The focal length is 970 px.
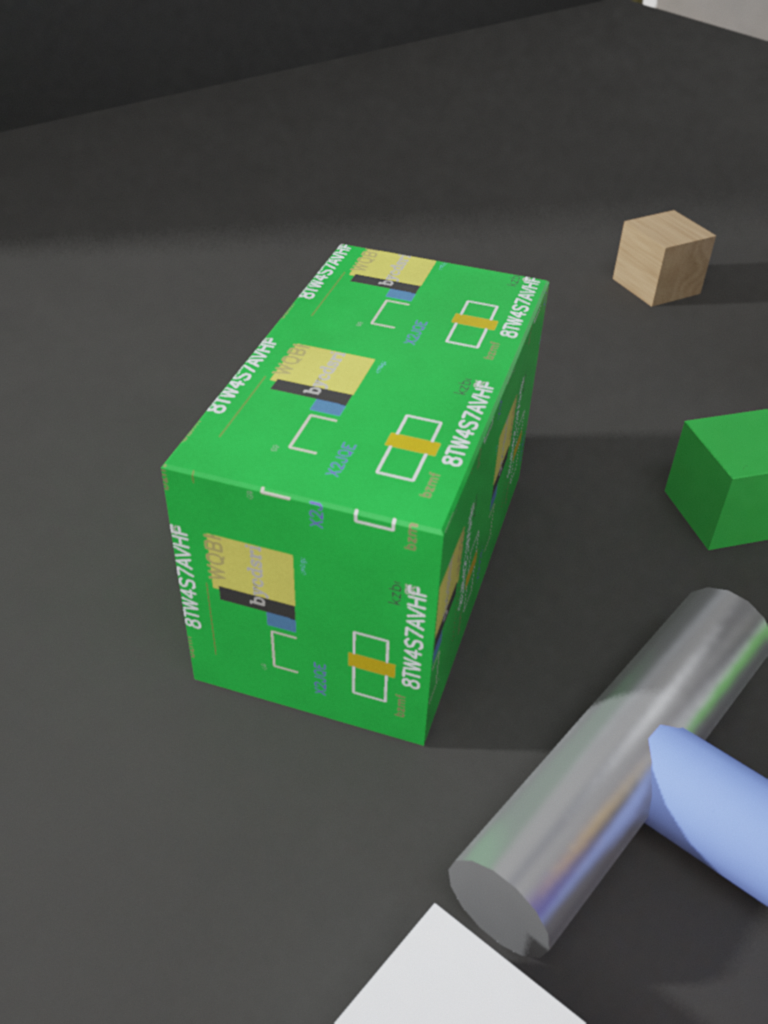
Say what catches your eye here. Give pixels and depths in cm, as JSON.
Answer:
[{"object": "box", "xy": [356, 487], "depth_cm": 21.8}, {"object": "block", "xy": [723, 478], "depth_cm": 30.4}]

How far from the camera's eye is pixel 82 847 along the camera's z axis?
0.234 meters

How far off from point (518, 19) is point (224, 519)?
693mm

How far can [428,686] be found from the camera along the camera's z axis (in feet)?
0.793

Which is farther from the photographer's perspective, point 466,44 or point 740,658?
point 466,44

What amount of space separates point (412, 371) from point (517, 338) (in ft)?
0.112

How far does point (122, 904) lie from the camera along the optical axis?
0.224 m

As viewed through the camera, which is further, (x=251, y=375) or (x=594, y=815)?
(x=251, y=375)

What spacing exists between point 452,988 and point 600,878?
0.153ft

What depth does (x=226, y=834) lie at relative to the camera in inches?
9.37

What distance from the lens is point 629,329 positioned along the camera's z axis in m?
0.423

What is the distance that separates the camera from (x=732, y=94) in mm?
657

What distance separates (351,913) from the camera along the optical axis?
0.735 feet

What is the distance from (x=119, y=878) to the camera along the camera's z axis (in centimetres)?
22.9

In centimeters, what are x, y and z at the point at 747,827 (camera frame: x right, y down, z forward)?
(8.1, 7.0, 21.7)

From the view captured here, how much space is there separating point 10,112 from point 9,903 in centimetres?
49.0

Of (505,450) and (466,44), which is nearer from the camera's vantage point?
(505,450)

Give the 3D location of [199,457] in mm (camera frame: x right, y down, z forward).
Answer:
(-42, -13, 224)
